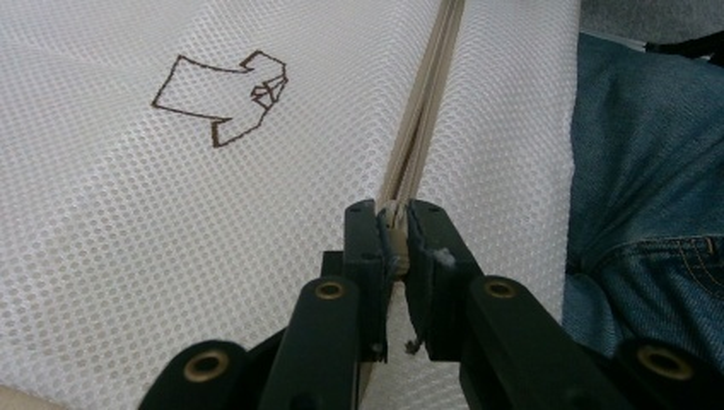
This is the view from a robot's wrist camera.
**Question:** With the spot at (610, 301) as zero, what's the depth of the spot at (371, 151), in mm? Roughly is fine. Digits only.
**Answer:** -52

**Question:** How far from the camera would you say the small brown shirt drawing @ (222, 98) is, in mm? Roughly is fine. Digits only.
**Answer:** 185

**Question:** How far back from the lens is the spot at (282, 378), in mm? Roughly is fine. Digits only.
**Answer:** 53

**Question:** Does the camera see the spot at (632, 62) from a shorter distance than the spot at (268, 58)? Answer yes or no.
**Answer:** no

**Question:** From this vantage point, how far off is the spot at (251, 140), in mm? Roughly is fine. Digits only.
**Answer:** 176

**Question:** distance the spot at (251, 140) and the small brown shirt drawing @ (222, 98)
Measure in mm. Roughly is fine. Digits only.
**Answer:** 30

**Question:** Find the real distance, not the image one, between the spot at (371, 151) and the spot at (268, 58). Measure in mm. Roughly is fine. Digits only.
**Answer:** 85

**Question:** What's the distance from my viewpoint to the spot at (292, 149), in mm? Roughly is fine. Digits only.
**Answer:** 175

